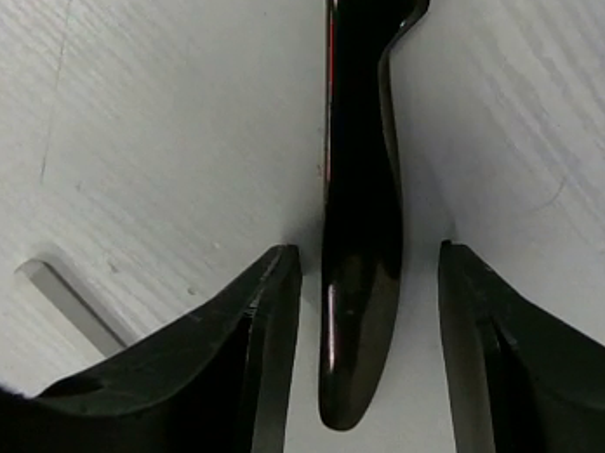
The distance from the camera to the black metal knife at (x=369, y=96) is 13 cm.
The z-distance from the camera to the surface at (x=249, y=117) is 14 cm.
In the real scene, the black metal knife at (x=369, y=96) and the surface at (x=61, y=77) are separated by 6 cm, point to point.
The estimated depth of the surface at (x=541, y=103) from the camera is 13 cm.
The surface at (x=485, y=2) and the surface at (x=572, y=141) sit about 3 cm from each other.
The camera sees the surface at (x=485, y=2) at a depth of 12 cm.
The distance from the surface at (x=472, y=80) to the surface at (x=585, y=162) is 3 cm.
